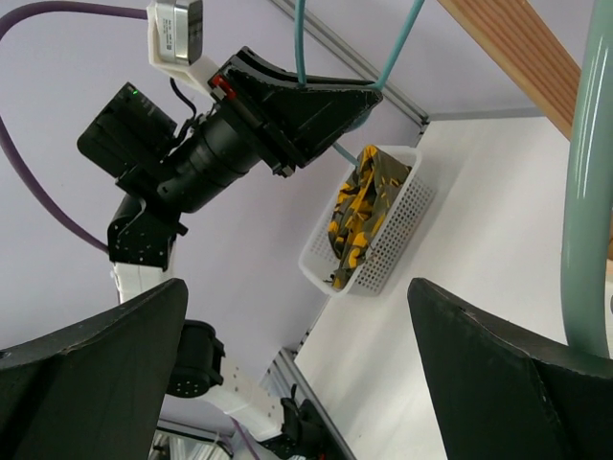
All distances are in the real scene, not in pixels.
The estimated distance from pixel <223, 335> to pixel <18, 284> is 18.1 inches.
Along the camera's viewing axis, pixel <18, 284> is 30.0 inches out.
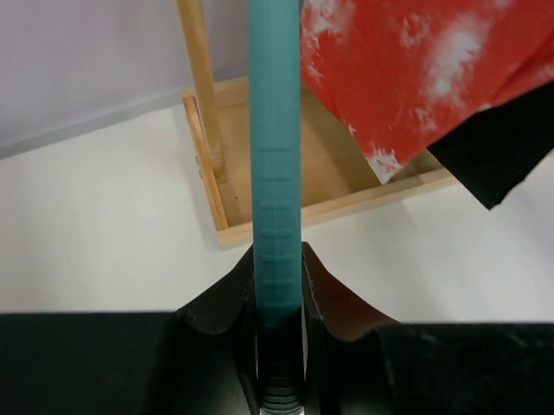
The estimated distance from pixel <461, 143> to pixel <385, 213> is 6.9 inches.
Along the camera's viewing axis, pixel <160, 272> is 19.2 inches out.
